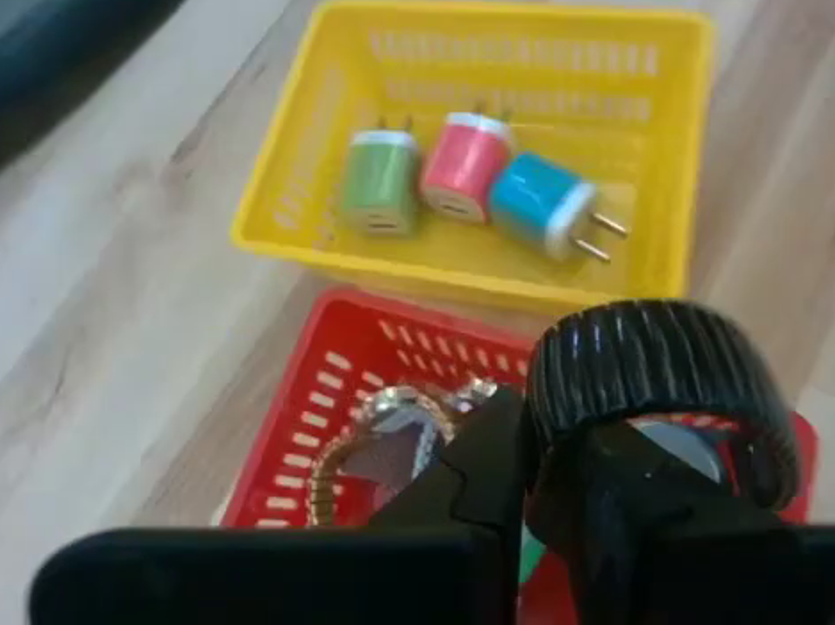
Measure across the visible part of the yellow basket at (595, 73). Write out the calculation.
Physical span ≈ 15.1 cm
Edge pixels: (270, 123), (697, 171)
Span in pixels = √((697 - 270)² + (171 - 123)²) = 430 px
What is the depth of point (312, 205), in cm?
23.1
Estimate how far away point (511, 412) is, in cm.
9.0
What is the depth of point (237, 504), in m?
0.17
